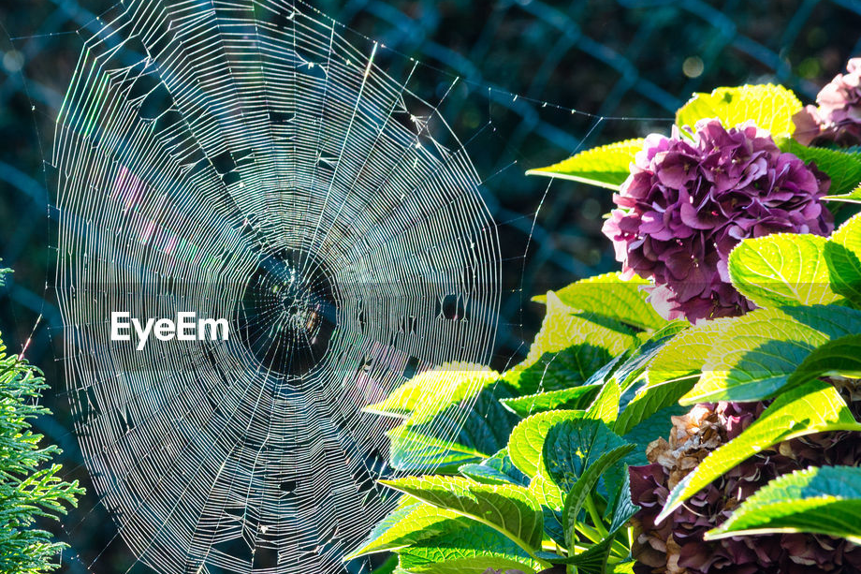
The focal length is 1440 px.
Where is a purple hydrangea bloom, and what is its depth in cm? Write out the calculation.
Location: (709, 213)
Opposite edges: (622, 268), (795, 157)
Apparent size = √((795 - 622)² + (268 - 157)²) = 206 px
True size ≈ 13.4 cm
Depth = focal length × true size / apparent size = 1440 × 13.4 / 206 = 93.7 cm
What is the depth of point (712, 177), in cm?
94.1
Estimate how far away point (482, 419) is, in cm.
114.3
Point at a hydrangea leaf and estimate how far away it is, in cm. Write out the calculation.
Location: (480, 504)
Opposite edges: (386, 480), (543, 525)
Apparent size = √((543 - 386)² + (525 - 480)²) = 163 px
True size ≈ 10.2 cm
Depth = focal length × true size / apparent size = 1440 × 10.2 / 163 = 90.1 cm
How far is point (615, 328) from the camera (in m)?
1.100
